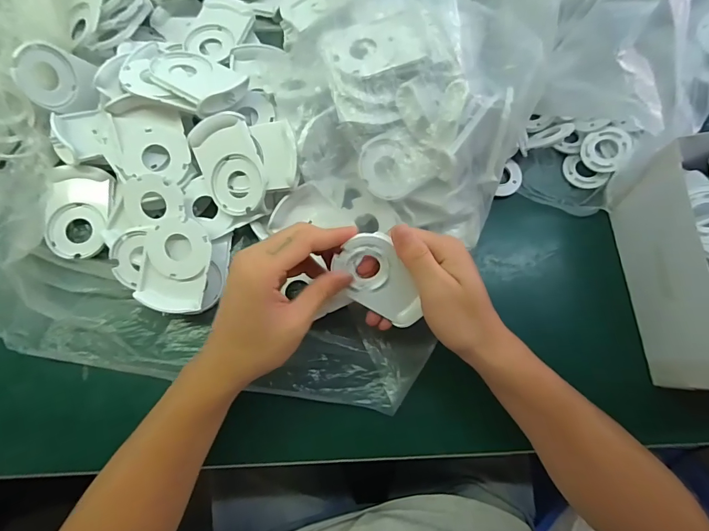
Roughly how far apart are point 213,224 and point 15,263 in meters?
0.169

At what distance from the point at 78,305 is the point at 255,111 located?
233 millimetres

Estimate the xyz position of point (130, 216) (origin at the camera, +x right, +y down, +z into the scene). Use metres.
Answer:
(-0.198, -0.043, 0.351)

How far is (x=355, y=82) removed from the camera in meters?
0.320

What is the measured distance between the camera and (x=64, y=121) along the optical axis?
368 mm

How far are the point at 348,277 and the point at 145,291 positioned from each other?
0.184 metres

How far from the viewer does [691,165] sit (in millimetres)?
357

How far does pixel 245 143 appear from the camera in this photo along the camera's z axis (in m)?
0.335

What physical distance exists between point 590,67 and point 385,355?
0.993ft

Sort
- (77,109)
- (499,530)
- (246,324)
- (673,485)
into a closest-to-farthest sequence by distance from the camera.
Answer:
(246,324), (673,485), (77,109), (499,530)

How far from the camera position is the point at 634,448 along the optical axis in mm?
286

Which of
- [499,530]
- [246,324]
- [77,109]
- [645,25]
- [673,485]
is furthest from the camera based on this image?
[499,530]

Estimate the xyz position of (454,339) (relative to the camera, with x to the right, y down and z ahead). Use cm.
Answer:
(7.1, 5.2, 27.6)

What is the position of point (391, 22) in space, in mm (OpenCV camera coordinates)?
(30, -197, 317)

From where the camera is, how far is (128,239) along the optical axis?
13.70 inches

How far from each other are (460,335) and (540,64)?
237 millimetres

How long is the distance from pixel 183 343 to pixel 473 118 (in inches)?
12.30

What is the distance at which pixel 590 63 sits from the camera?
331 millimetres

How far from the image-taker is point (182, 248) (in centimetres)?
33.8

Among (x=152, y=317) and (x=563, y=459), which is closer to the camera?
(x=563, y=459)

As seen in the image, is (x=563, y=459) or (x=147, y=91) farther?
(x=147, y=91)

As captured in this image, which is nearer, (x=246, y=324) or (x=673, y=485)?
(x=246, y=324)

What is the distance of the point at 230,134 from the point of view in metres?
0.337
